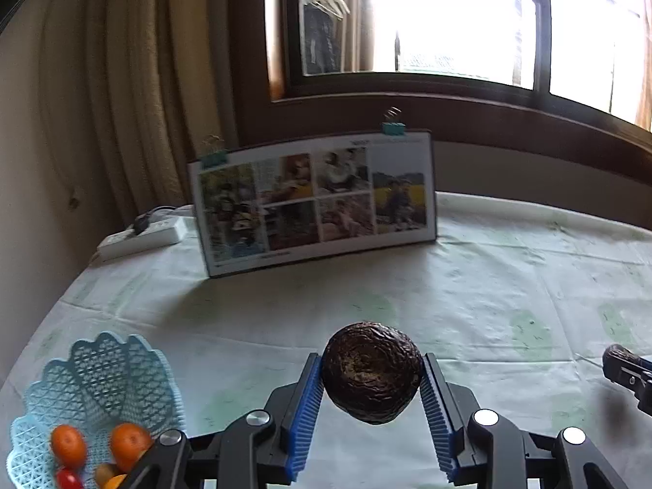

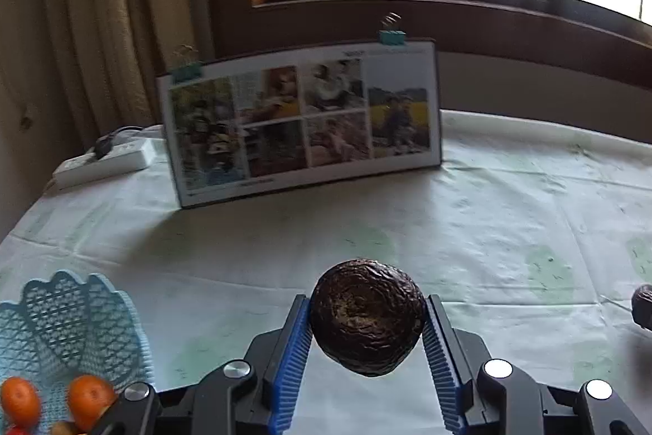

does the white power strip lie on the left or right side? left
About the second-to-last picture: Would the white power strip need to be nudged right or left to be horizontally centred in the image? right
